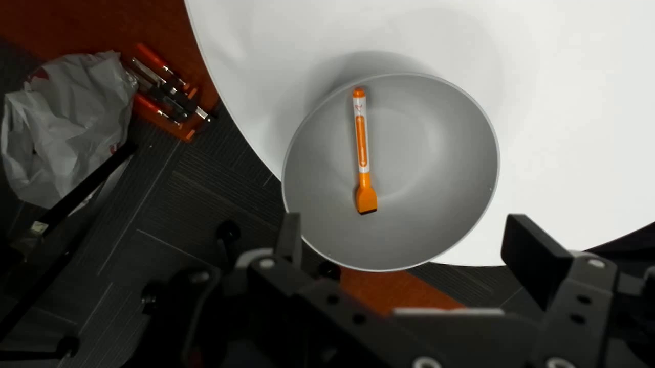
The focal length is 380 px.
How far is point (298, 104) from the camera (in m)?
0.32
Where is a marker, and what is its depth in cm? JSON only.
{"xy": [363, 137], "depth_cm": 31.4}
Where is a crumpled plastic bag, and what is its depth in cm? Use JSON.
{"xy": [71, 127], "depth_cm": 79.8}
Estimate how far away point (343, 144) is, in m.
0.33
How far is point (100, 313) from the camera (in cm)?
134.5
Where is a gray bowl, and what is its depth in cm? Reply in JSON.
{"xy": [425, 205], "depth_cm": 36.0}
